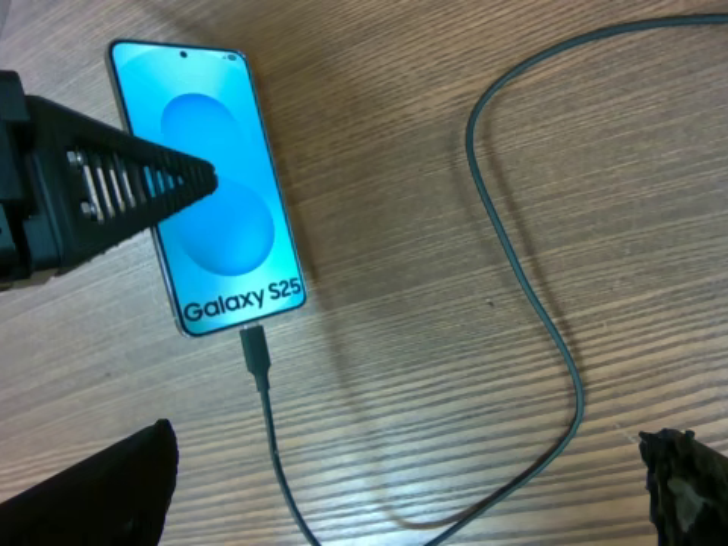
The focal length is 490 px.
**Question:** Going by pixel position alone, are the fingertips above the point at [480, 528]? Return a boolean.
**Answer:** true

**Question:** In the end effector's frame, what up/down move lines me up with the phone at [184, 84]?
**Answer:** up by 2.1 inches

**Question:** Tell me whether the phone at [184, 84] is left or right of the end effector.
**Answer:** left

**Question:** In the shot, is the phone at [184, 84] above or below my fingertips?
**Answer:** above

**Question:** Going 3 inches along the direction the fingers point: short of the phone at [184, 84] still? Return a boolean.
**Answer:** true

